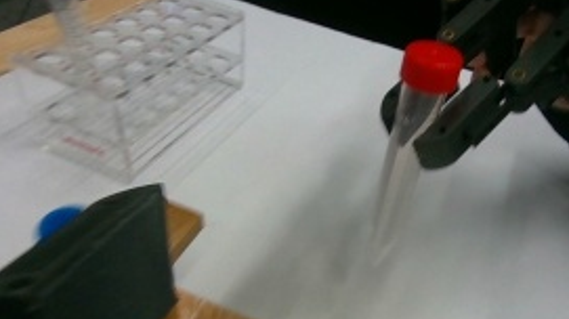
A gripper closing on the red cap at (433, 59) needs an opening of about 0.020 meters.
The camera is separated from the red cap at (433, 59) by 0.157 meters.
